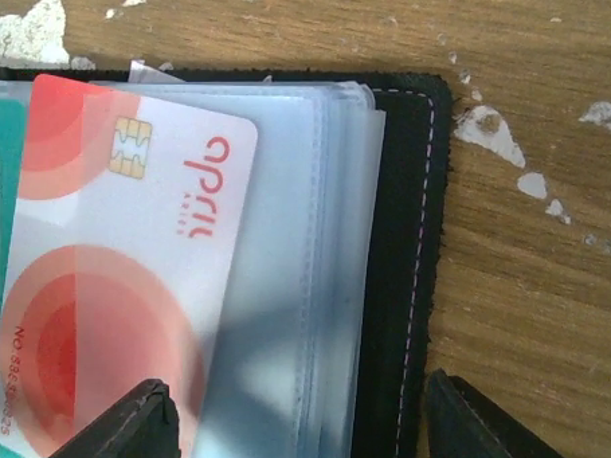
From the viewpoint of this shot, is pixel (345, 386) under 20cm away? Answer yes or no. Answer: Yes
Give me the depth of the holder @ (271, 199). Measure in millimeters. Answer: Approximately 93mm
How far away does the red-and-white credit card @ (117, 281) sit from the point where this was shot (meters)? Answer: Approximately 0.105m
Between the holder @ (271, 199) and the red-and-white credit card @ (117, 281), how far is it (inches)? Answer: Approximately 1.5in
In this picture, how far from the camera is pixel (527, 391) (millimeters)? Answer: Approximately 95mm
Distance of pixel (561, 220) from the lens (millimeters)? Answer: Approximately 91mm
